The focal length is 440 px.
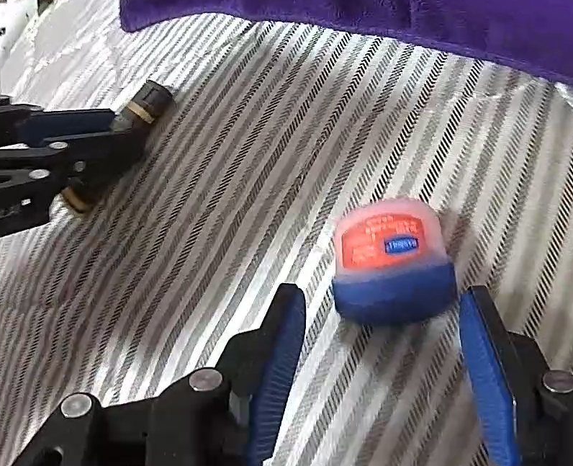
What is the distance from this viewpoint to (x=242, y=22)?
227mm

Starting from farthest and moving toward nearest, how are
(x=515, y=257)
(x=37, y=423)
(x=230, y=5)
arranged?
(x=230, y=5)
(x=37, y=423)
(x=515, y=257)

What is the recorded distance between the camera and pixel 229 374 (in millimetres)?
87

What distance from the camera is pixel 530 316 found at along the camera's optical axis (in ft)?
0.385

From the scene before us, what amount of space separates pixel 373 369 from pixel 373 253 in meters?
0.037

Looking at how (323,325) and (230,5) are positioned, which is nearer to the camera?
(323,325)

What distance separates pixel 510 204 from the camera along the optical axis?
133mm

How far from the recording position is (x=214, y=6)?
23.2 cm

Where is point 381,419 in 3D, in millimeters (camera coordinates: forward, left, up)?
(123, -26, -57)

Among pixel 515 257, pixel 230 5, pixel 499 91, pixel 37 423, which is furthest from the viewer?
pixel 230 5

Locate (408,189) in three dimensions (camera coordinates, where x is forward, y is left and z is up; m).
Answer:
(0.150, -0.043, 0.015)

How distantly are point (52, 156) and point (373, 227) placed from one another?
132 mm

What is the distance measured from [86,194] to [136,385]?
96 millimetres

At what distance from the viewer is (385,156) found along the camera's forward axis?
158 mm

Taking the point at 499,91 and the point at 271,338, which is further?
the point at 499,91

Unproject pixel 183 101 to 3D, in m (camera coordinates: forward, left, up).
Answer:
(0.216, 0.055, 0.065)

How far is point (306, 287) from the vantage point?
0.150 m

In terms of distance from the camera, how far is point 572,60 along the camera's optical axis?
0.406 feet

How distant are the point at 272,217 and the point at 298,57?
0.271 ft

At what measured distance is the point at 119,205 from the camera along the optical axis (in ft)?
0.664

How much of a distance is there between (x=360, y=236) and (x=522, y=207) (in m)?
0.056

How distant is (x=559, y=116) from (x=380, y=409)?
12.1 centimetres

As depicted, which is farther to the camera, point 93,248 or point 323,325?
point 93,248
